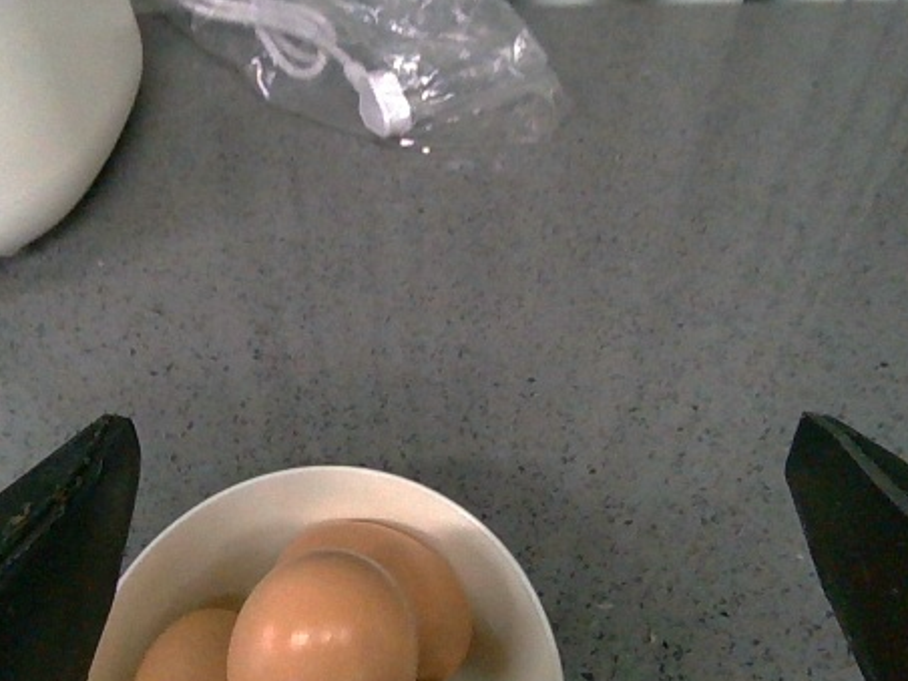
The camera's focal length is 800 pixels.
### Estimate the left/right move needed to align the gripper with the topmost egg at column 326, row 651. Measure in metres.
0.020 m to the left

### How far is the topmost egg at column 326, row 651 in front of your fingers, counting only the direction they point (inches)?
1.0 in

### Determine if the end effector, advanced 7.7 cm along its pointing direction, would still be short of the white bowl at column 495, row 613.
no

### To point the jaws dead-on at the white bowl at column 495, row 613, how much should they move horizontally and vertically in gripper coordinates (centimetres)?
2.1 cm to the right, 11.7 cm down

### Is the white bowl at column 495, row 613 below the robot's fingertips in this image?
yes

